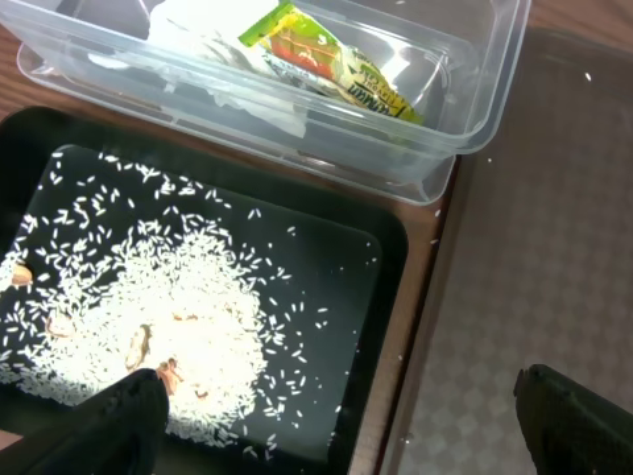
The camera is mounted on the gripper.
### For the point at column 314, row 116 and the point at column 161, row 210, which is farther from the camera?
the point at column 161, row 210

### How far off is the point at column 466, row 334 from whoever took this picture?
29.5cm

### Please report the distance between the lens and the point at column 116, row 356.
29.1cm

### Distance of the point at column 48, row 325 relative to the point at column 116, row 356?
5.2cm

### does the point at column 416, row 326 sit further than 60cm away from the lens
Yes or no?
no

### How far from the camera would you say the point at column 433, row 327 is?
29.5cm

